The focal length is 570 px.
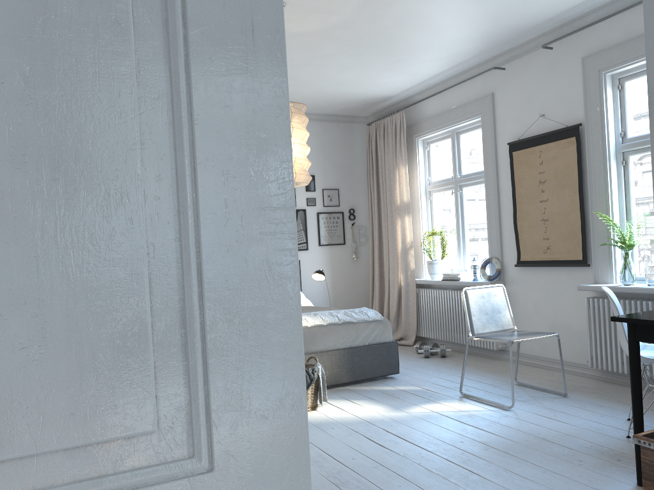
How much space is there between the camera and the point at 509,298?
5.31 meters

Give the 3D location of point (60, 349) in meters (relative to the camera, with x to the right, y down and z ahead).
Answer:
(-0.27, 0.10, 0.58)

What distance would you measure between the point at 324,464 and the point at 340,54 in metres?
3.41

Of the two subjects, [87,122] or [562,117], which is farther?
[562,117]

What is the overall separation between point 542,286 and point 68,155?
4878 millimetres

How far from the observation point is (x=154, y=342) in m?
0.63

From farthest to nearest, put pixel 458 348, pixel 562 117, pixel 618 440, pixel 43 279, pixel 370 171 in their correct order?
pixel 370 171, pixel 458 348, pixel 562 117, pixel 618 440, pixel 43 279

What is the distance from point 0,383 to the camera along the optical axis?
1.83ft

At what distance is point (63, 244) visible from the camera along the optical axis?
23.1 inches

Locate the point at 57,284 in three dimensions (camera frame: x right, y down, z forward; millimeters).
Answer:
(-277, 30, 584)

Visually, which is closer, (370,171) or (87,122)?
(87,122)

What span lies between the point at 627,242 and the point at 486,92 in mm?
2062

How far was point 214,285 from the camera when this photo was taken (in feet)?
2.15

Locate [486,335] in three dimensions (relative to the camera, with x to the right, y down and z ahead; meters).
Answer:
(1.16, 0.59, 4.12)

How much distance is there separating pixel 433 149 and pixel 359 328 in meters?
2.66

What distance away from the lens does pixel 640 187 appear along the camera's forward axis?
4.22 metres

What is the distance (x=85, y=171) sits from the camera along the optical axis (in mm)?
598

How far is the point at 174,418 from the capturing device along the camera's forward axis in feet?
2.10

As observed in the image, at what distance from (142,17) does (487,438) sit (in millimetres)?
3138

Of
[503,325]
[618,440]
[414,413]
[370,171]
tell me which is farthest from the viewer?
[370,171]

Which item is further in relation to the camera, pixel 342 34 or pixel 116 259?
pixel 342 34

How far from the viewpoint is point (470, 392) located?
4288mm

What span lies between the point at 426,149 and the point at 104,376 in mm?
6162
